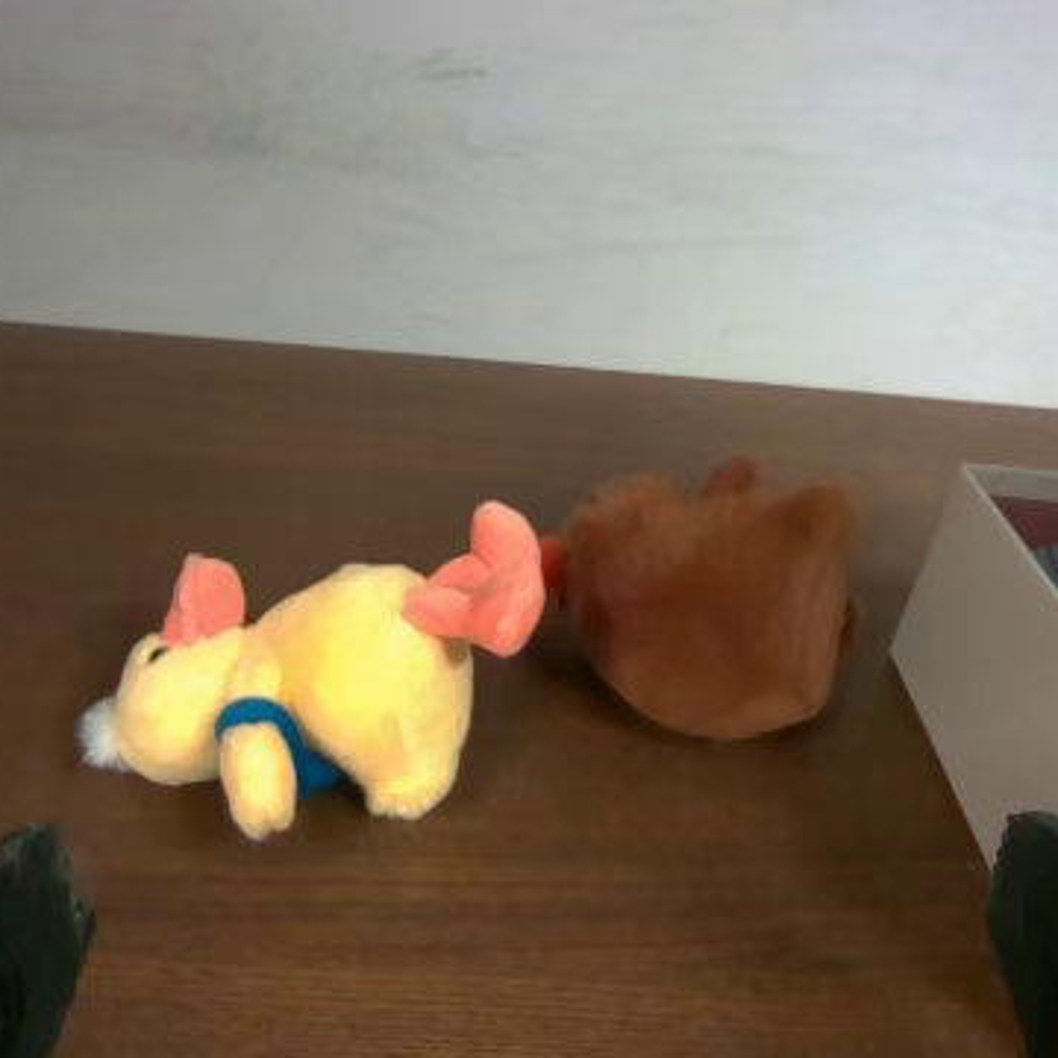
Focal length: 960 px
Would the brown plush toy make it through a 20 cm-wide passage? yes
